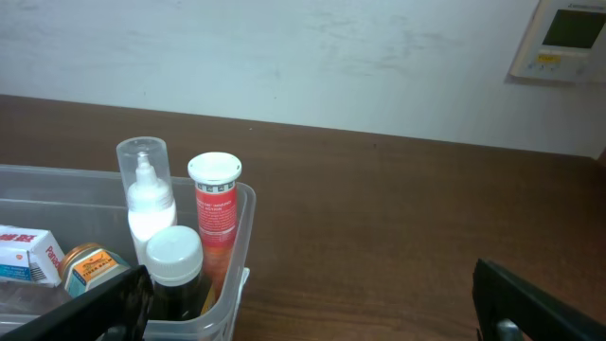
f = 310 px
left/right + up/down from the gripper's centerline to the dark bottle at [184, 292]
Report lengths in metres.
left by 0.067 and down by 0.066
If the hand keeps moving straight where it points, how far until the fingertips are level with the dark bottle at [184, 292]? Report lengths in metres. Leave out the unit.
0.059
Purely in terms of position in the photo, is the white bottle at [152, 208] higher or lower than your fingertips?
Higher
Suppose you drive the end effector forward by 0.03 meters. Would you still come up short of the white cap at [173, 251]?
Yes
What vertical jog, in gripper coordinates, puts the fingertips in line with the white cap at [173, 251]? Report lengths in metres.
down by 0.042
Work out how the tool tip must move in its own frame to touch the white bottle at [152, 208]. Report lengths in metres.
left by 0.099, down by 0.038 and forward by 0.103
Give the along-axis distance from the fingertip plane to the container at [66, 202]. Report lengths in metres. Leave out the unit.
0.151
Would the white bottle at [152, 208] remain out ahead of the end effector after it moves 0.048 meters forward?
Yes
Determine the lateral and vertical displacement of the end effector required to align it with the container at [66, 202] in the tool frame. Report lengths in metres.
left by 0.200 and down by 0.062
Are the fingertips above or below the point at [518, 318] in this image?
Above
